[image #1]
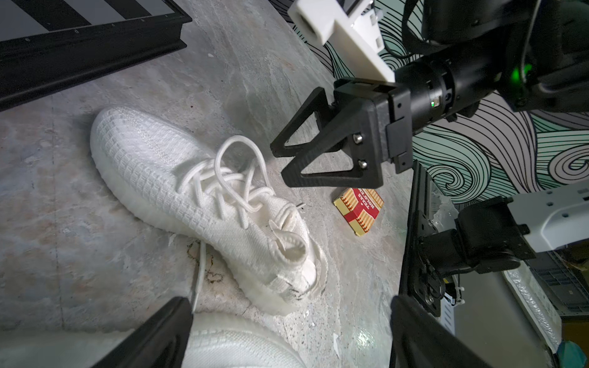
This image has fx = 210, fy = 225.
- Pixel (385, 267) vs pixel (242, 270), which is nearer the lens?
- Pixel (242, 270)
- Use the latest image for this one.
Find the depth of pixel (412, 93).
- Approx. 17.9 cm
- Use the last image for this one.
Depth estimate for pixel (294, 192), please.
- Approx. 29.8 cm
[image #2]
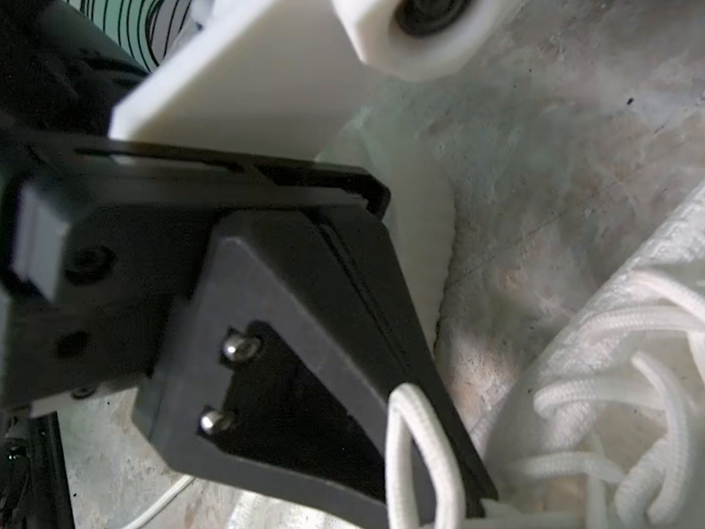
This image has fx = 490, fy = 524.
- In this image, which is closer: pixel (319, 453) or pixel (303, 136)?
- Pixel (319, 453)
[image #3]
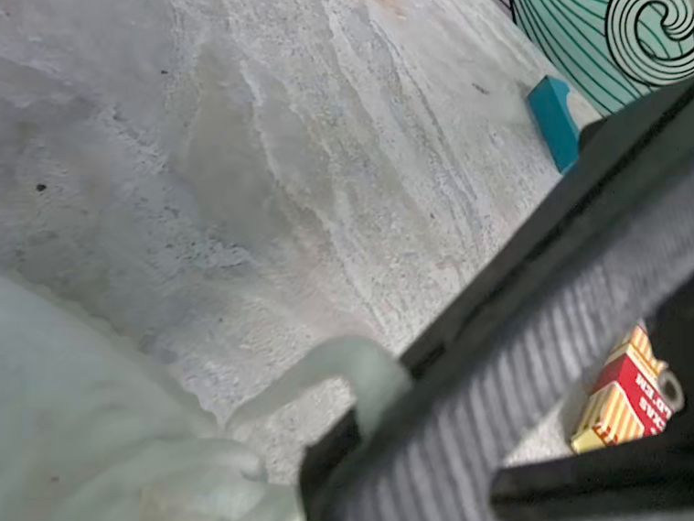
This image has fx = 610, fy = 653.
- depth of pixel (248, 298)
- Approx. 25.7 cm
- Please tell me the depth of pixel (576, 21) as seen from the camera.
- Approx. 56.6 cm
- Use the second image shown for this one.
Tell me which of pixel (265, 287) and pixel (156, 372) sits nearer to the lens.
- Pixel (265, 287)
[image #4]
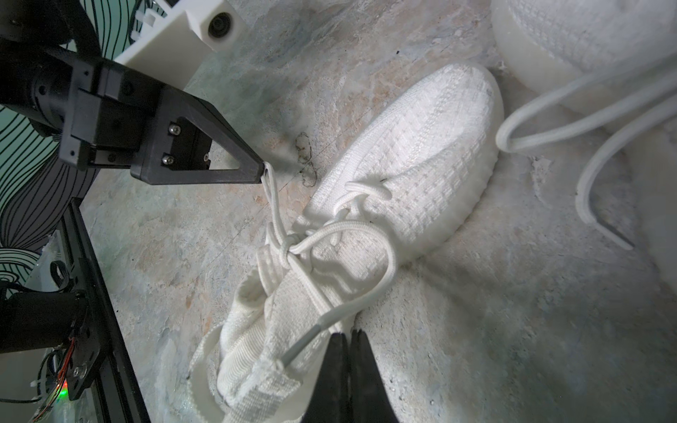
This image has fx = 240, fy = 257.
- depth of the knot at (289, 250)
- Approx. 13.1 cm
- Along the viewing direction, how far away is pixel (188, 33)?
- Approx. 17.8 cm
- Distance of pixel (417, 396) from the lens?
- Approx. 13.3 cm
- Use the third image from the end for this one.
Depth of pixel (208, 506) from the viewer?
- Approx. 28.9 cm
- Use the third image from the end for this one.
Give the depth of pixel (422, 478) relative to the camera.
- Approx. 10.3 cm
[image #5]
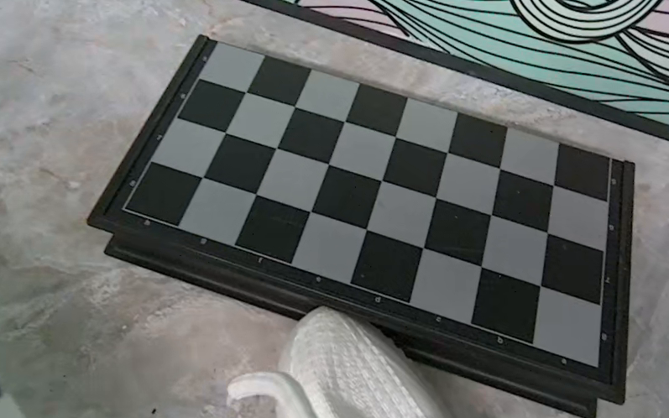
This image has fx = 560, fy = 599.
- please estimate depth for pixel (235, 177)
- Approx. 35.8 cm
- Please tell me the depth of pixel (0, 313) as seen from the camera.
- Approx. 35.7 cm
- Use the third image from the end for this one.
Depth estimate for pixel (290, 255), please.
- Approx. 27.7 cm
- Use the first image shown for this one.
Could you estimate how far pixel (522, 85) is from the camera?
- Approx. 17.5 cm
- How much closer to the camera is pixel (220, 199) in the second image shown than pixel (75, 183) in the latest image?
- 28.9 cm
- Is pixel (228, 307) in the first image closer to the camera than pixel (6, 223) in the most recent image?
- Yes
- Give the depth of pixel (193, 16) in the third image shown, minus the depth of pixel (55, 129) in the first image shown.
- 15.1 cm
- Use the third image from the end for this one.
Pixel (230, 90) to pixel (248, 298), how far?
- Approx. 10.4 cm
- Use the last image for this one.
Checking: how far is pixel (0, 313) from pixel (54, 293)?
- Approx. 3.3 cm
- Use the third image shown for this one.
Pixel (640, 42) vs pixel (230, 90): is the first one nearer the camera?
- No
